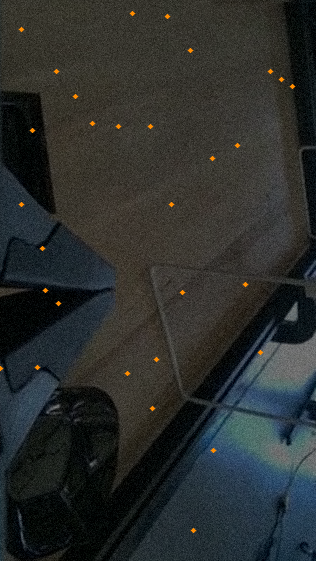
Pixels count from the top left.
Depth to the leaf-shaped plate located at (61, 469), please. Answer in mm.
263 mm
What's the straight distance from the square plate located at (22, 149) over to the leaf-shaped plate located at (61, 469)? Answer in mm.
177 mm
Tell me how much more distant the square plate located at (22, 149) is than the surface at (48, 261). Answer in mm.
158 mm
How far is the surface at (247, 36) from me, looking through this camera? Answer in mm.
428 mm
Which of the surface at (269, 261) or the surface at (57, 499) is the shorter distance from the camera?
the surface at (57, 499)
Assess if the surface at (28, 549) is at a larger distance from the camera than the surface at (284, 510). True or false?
false
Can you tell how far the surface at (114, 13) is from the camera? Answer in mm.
285 mm
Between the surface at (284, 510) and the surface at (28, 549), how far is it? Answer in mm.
3311 mm
